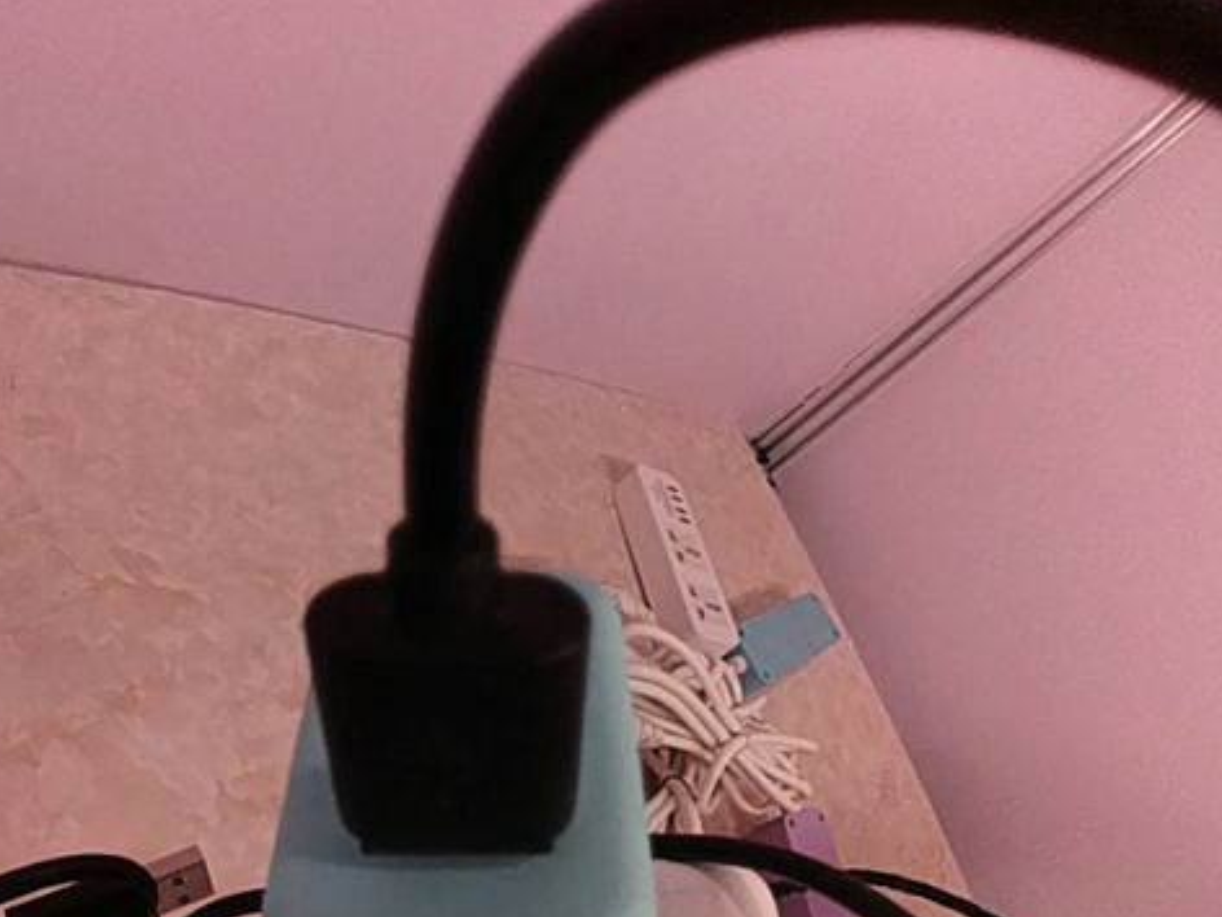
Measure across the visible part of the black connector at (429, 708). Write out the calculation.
Real size ~ 1.7 cm
Endpoints: (319, 708), (581, 708)
Size in the image = 581 - 319 = 262 px
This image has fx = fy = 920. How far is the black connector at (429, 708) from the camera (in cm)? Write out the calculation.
Depth = focal length * real size / size in the image = 920 * 1.7 / 262 = 6.0 cm
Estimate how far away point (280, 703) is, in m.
0.420
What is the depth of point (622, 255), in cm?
65.5
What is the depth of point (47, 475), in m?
0.399
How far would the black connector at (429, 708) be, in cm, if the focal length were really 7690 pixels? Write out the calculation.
Depth = focal length * real size / size in the image = 7690 * 1.7 / 262 = 49.9 cm
